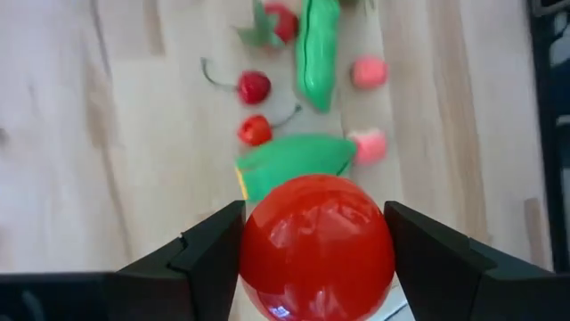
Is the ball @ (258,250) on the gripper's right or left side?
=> From what I can see, left.
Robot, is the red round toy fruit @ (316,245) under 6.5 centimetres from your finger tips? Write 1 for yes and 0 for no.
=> 1
